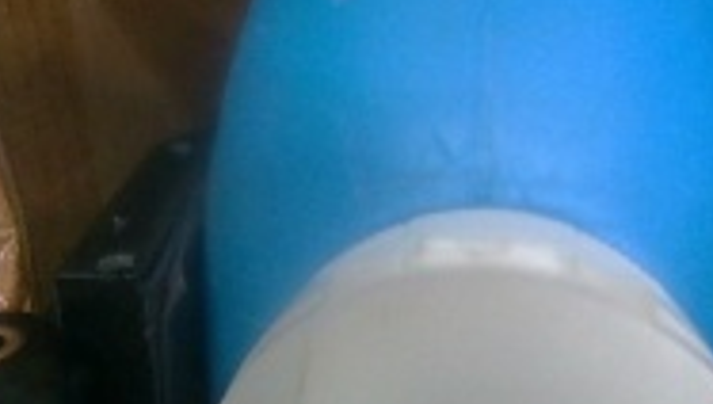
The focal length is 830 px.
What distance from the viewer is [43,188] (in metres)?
0.082

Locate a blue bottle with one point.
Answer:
(501,36)

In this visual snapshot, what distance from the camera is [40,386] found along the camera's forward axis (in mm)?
65

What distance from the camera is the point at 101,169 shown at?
0.092m

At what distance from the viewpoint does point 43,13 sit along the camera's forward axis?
99mm

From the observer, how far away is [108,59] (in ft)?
0.332

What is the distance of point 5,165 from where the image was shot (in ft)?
0.287

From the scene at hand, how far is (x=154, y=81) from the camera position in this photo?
10.9 cm

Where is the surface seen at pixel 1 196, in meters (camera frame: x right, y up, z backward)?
(-0.033, 0.001, -0.079)

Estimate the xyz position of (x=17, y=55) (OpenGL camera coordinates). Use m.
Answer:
(-0.038, 0.017, -0.093)

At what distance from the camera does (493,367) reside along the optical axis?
0.054m
